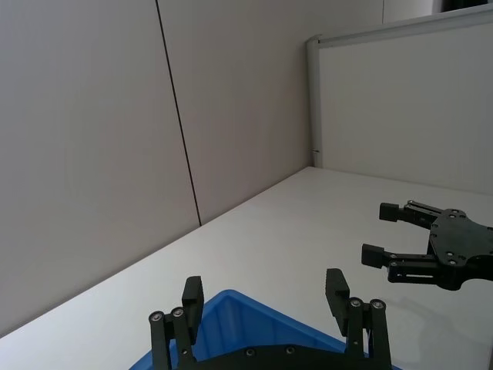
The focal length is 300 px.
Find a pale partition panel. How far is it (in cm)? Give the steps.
Location: (408, 101)
Edge pixels: (400, 23), (400, 179)
Span in the image = 179 − 23 = 156 px
Physical span ≈ 34.9 cm
Depth = focal length × physical span / span in the image = 300 × 34.9 / 156 = 67.1 cm
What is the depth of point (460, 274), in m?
0.226
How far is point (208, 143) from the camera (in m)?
0.620
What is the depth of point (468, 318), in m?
0.361
